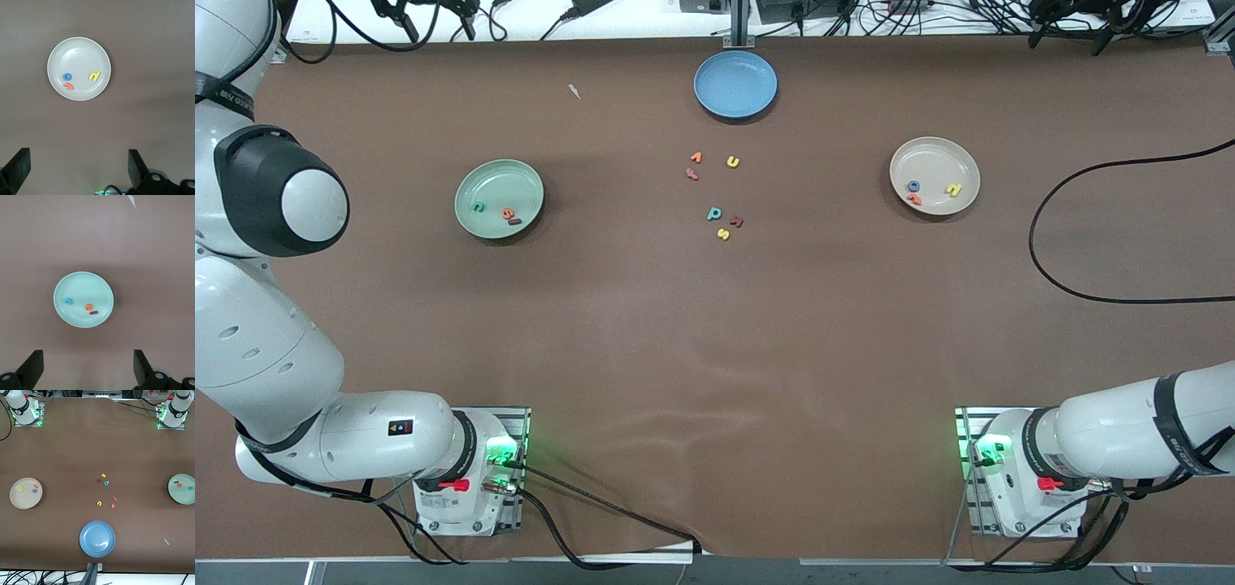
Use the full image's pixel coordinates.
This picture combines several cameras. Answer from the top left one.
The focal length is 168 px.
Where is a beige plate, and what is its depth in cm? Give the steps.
Location: (78, 52)
Endpoints: (47, 69), (111, 69)
Apparent size = 111 - 47 = 64 px
Actual size ≈ 19.9 cm
Distance from the camera = focal length · actual size / apparent size = 168 · 19.9 / 64 = 52.2 cm
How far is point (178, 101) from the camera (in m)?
0.551
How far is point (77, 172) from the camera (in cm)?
64.4
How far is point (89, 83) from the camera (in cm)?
54.9
